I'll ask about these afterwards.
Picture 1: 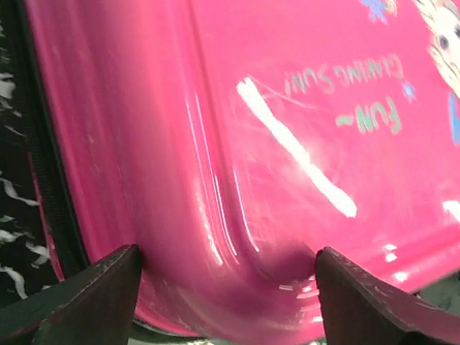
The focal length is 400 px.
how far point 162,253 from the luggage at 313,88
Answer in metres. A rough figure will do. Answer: About 0.09 meters apart.
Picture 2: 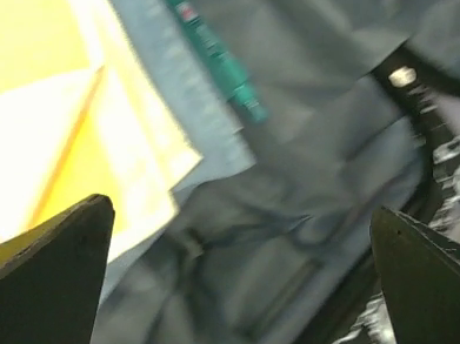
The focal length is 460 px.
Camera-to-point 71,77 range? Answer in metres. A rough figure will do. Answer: Maybe 0.30 meters.
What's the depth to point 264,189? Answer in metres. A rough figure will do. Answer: Approximately 0.45 meters.
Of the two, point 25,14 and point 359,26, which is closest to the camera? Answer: Point 25,14, I think.
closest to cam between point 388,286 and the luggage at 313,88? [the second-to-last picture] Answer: It looks like point 388,286 is nearer.
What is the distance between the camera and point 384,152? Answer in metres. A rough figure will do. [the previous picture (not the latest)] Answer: Depth: 0.17 meters.
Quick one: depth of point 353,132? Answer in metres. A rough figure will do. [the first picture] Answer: It's 0.17 meters away.
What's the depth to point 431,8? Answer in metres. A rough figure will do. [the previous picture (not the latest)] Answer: Its depth is about 0.22 meters.
